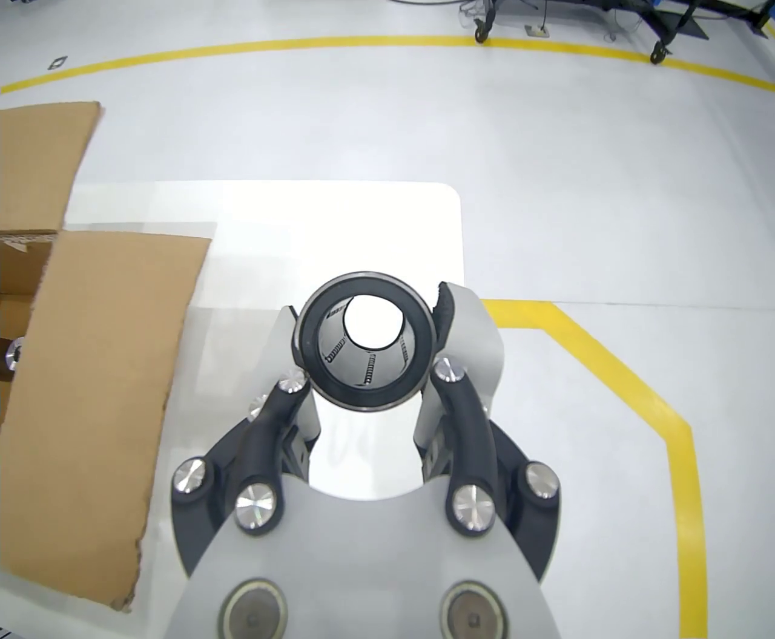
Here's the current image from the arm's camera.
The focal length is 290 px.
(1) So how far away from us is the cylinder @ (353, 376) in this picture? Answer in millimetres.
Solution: 107 millimetres or so.
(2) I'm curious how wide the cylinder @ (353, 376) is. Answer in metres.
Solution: Something like 0.047 metres.
